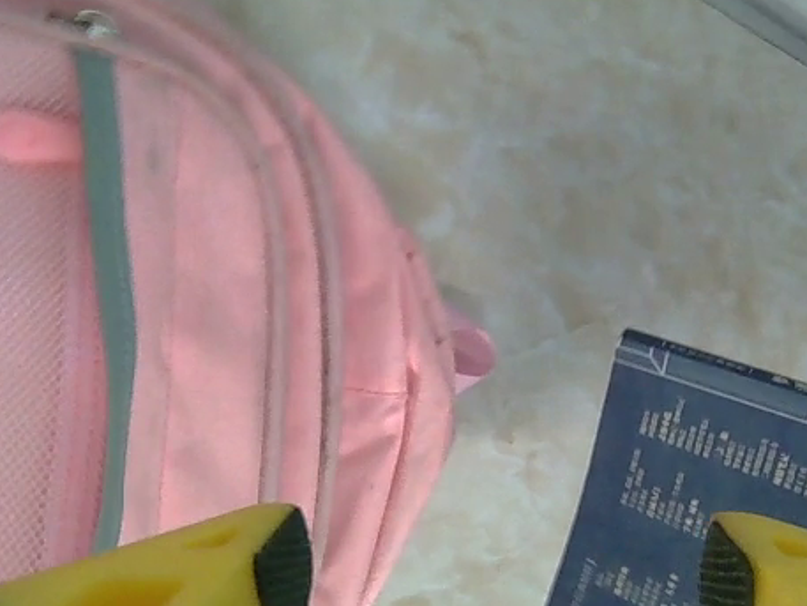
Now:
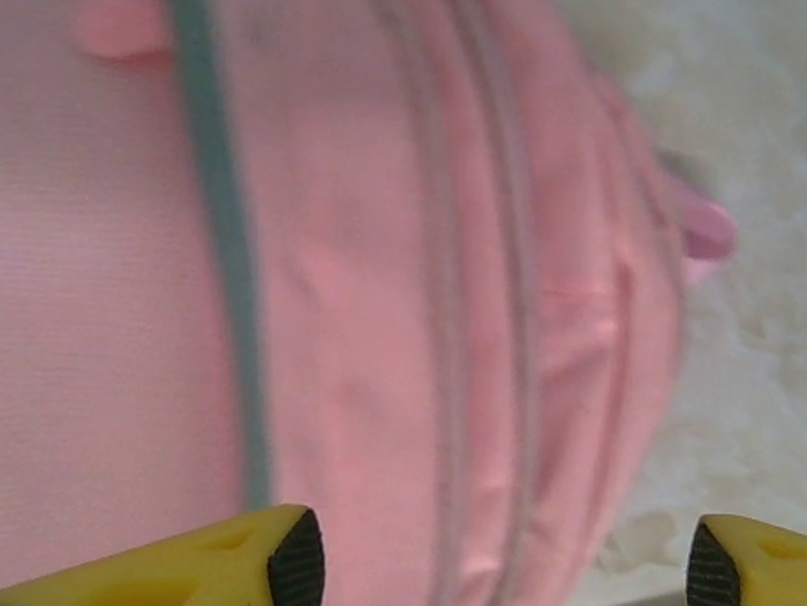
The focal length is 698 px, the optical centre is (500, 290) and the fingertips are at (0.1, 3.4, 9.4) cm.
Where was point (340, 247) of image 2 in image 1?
[194, 338]
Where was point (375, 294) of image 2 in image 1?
[218, 378]
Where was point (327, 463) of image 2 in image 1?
[161, 515]
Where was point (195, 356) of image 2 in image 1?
[56, 419]
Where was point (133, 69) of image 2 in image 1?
[36, 175]
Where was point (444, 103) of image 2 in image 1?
[287, 232]
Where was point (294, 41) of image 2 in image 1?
[180, 172]
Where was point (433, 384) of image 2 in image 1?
[255, 455]
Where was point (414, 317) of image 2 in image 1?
[245, 399]
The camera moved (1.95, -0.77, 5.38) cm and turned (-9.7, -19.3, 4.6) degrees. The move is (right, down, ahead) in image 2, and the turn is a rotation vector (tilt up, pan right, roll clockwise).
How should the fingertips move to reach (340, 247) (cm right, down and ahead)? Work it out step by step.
In image 1: (194, 338)
Lens distortion: small
Corrected for the turn = (194, 338) rotated by (9.7, 19.3, -4.6) degrees = (447, 233)
Shift in x = 447 - 340 = 107 px
Pixels from centre = 447 - 500 = -53 px
Depth = (focal length · move right - pixels from centre · move ahead) / shift = (698 · 1.95 - (-53) · 5.38) / 107 = (1361.1 - (-285.14)) / 107 = 1646.24 / 107 = 15.4 cm
Right of the camera = (x - centre x) · depth / focal length = (340 - 500) · 15.4 / 698 = -3.5 cm
Down from the camera = (y - centre y) · depth / focal length = (247 - 290) · 15.4 / 698 = -0.9 cm
From the fingertips = (right, down, depth) - fingertips = (-3.5, -0.9, 15.4) - (0.1, 3.4, 9.4) = (-3.6, -4.3, 6.0) cm
Is that point where the fingertips would close? no
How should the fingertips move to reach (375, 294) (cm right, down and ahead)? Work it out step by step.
In image 1: (218, 378)
Lens distortion: small
Corrected for the turn = (218, 378) rotated by (9.7, 19.3, -4.6) degrees = (471, 268)
Shift in x = 471 - 375 = 96 px
Pixels from centre = 471 - 500 = -29 px
Depth = (focal length · move right - pixels from centre · move ahead) / shift = (698 · 1.95 - (-29) · 5.38) / 96 = (1361.1 - (-156.02)) / 96 = 1517.12 / 96 = 15.8 cm
Right of the camera = (x - centre x) · depth / focal length = (375 - 500) · 15.8 / 698 = -2.8 cm
Down from the camera = (y - centre y) · depth / focal length = (294 - 290) · 15.8 / 698 = 0.1 cm
From the fingertips = (right, down, depth) - fingertips = (-2.8, 0.1, 15.8) - (0.1, 3.4, 9.4) = (-2.9, -3.3, 6.4) cm
Is that point where the fingertips would close? no
